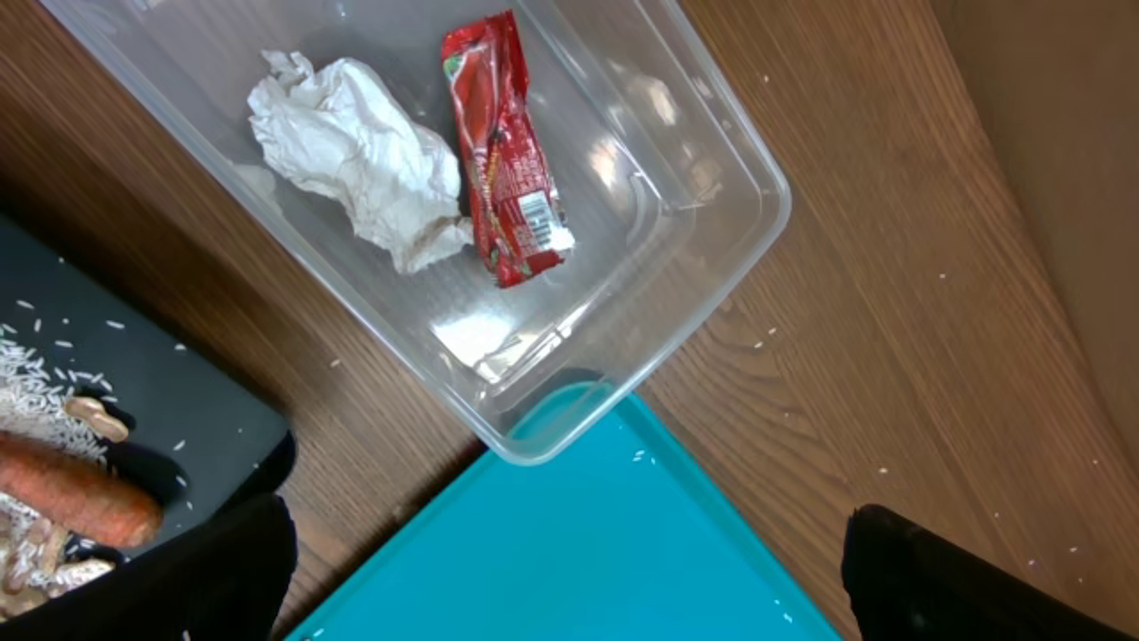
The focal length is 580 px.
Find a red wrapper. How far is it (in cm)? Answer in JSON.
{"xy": [524, 239], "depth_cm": 31.7}
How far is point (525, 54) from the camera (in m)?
0.33
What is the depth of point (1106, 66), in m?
0.36
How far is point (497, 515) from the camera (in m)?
0.36
